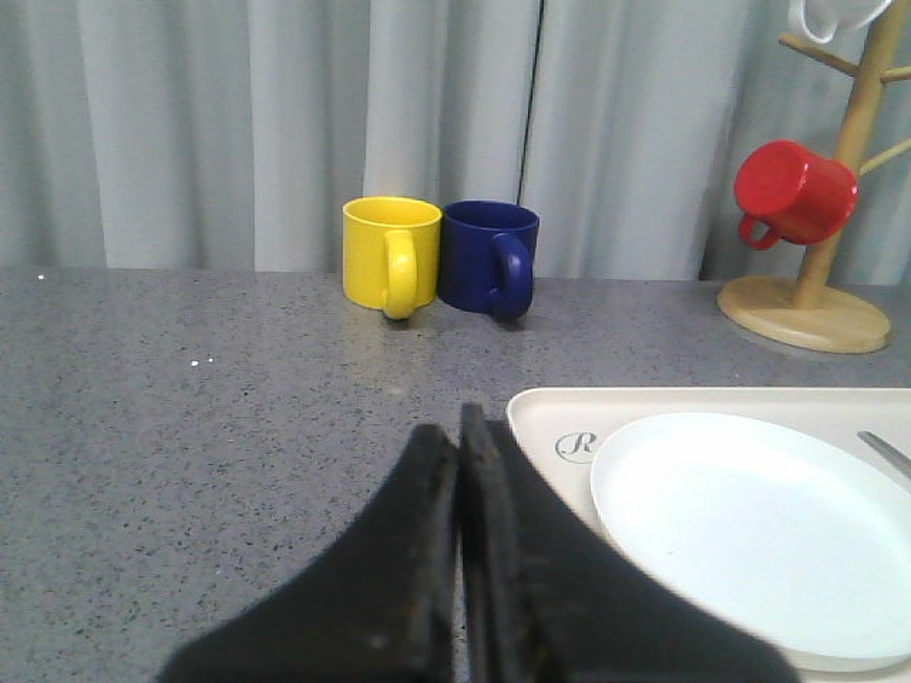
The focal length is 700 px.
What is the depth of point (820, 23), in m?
0.53
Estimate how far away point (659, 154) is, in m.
0.68
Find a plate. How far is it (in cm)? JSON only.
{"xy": [755, 518], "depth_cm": 39.5}
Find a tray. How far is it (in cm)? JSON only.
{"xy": [561, 423], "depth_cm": 47.3}
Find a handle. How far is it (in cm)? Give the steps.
Position in the image: (510, 299)
Endpoints: (508, 319), (515, 239)
Span in the image = √((515 − 508)² + (319 − 239)²) = 80 px
Physical span ≈ 6.9 cm
Distance = focal length × physical span / span in the image = 700 × 6.9 / 80 = 60.4 cm
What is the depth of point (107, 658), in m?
0.29
